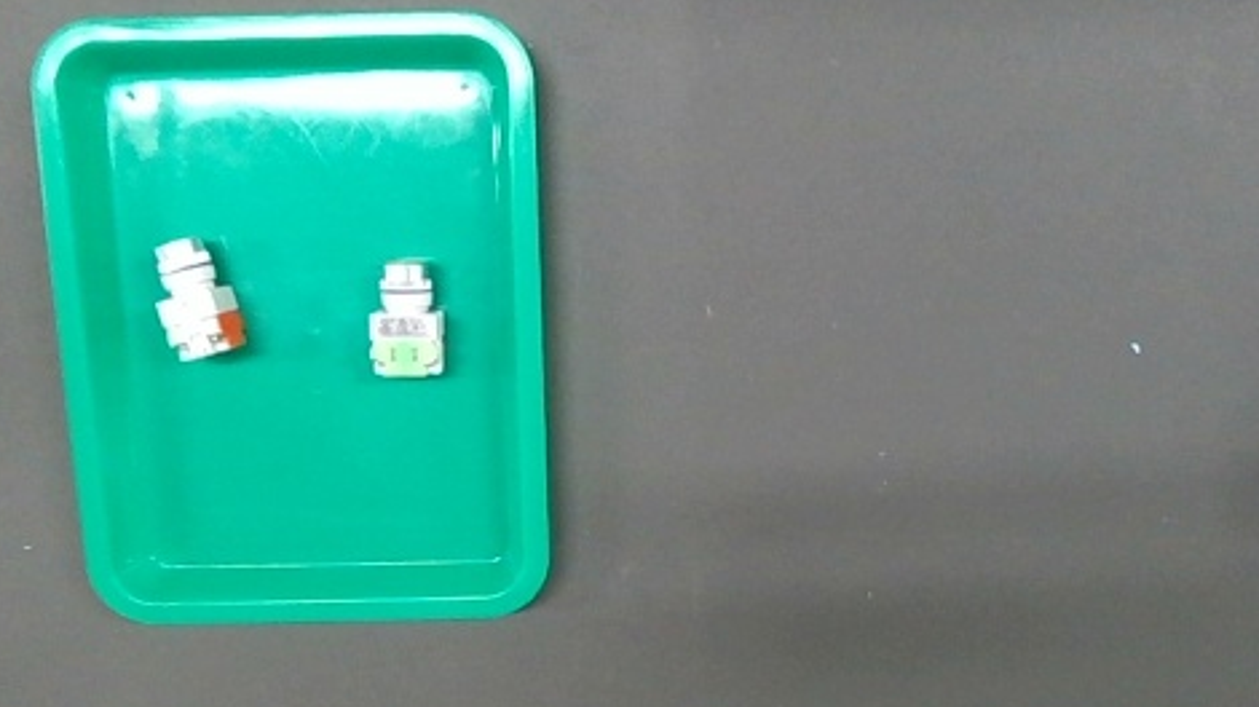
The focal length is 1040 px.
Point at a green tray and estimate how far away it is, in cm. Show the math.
Pixel: (269, 480)
Endpoints: (281, 17), (300, 619)
Apparent span = sqrt((300 - 281)^2 + (619 - 17)^2) = 602 px
Physical span ≈ 33.0 cm
Distance from the camera = focal length * physical span / apparent span = 1040 * 33.0 / 602 = 57.0 cm
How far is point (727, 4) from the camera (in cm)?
56.1
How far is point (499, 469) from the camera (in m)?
0.607
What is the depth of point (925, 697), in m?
0.637
